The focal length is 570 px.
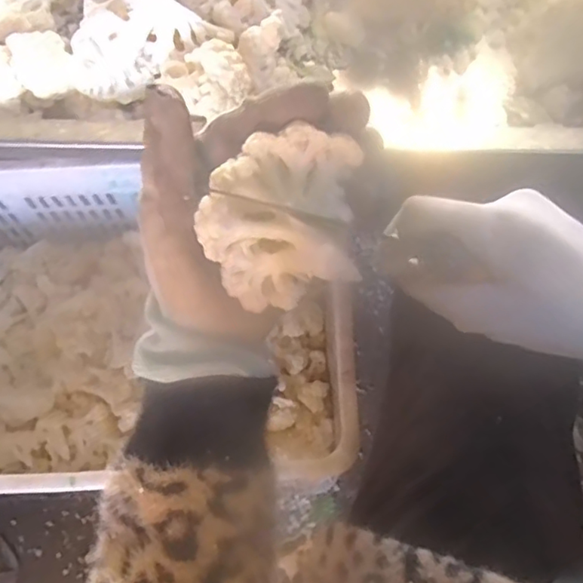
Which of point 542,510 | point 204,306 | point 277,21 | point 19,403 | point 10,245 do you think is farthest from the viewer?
point 10,245

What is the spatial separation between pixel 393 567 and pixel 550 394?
0.15 metres

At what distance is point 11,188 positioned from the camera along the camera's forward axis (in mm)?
663

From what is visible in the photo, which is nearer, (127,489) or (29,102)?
(127,489)

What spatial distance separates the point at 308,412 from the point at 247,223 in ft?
1.59

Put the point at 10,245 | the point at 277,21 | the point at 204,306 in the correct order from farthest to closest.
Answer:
the point at 10,245 → the point at 277,21 → the point at 204,306

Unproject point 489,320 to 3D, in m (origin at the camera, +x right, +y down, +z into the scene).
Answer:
(0.095, 0.014, 0.277)

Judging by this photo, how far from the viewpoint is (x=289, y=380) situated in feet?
2.27

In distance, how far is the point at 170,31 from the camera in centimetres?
47.5

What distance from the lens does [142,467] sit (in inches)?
10.36

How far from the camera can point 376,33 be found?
517 millimetres

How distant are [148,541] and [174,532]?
1.5cm

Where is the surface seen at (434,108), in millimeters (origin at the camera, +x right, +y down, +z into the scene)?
(124, -159, 504)

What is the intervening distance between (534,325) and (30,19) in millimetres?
472

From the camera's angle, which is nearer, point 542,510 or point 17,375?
point 542,510

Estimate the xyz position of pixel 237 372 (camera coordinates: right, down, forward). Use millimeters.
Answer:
(-26, 39, 273)

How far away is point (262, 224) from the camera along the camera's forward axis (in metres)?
0.24

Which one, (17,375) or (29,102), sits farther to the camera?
(17,375)

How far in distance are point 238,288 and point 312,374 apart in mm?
458

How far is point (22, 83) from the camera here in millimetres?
461

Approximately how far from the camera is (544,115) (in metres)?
0.50

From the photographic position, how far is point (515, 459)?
388 millimetres

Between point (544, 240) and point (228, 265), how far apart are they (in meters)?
0.14
